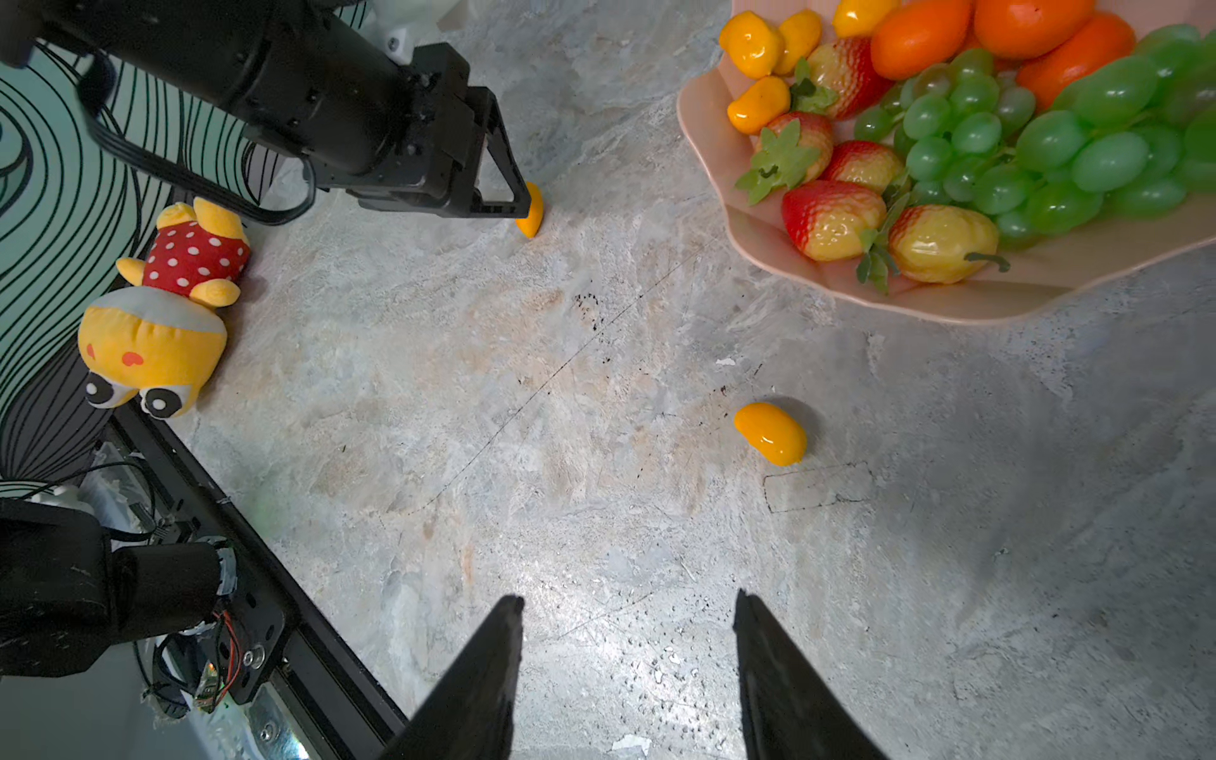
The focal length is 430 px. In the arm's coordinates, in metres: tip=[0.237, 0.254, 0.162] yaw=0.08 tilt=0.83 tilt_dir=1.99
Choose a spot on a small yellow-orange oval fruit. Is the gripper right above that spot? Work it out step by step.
Small yellow-orange oval fruit: at (766, 425)
Going straight down, the gripper lands at: (716, 563)
Offset right in the image: about 0.032 m
Offset up in the image: about 0.067 m
Image right, in the arm's axes = (cos(yaw), sin(yaw)) = (cos(0.08), sin(0.08)) = (0.997, 0.080)
Image up, in the arm's axes = (-sin(yaw), cos(yaw)) = (-0.080, 0.997)
Move = offset right * image right + offset up * image up = 0.032 * (0.997, 0.080) + 0.067 * (-0.080, 0.997) = (0.027, 0.069) m
Target = tip + move = (0.237, 0.254) + (0.027, 0.069) = (0.264, 0.323) m
Length of the move = sqrt(0.027^2 + 0.069^2) = 0.074 m
Lined up (within 0.02 m)? 0.074 >= 0.02, so no
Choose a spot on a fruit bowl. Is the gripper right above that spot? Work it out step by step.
Fruit bowl: at (1112, 246)
Going straight down, the gripper lands at: (716, 563)
Offset right in the image: about 0.172 m
Offset up in the image: about 0.122 m
Image right, in the arm's axes = (cos(yaw), sin(yaw)) = (cos(0.08), sin(0.08)) = (0.997, 0.080)
Image up, in the arm's axes = (-sin(yaw), cos(yaw)) = (-0.080, 0.997)
Move = offset right * image right + offset up * image up = 0.172 * (0.997, 0.080) + 0.122 * (-0.080, 0.997) = (0.162, 0.135) m
Target = tip + move = (0.237, 0.254) + (0.162, 0.135) = (0.399, 0.389) m
Length of the move = sqrt(0.162^2 + 0.135^2) = 0.211 m
Lined up (within 0.02 m)? 0.211 >= 0.02, so no
